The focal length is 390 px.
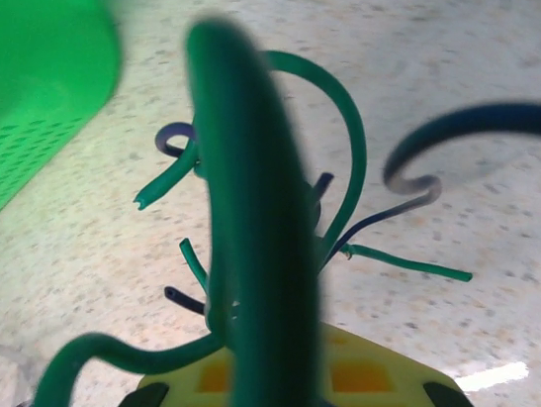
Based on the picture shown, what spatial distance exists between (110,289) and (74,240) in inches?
1.61

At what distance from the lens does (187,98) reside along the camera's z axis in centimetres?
20.3

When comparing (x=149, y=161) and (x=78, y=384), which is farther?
(x=78, y=384)

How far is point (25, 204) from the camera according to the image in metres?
0.269

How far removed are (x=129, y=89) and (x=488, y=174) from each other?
0.616ft

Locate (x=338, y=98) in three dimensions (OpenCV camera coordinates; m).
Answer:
(0.030, -0.046, 0.166)

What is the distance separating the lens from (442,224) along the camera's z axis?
15.3cm

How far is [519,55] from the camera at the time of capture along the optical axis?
0.446 ft

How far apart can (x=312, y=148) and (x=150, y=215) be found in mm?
102

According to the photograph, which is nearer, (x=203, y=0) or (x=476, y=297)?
(x=476, y=297)

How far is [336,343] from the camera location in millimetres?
78

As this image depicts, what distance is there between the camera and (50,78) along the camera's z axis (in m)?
0.178

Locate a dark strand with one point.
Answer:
[486,124]

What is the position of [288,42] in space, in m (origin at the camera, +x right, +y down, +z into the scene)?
(0.008, -0.074, 0.176)

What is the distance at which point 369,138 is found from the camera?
163 mm

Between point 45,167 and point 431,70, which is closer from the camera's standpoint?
point 431,70

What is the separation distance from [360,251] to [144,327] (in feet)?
0.451

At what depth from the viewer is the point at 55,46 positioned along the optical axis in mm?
177
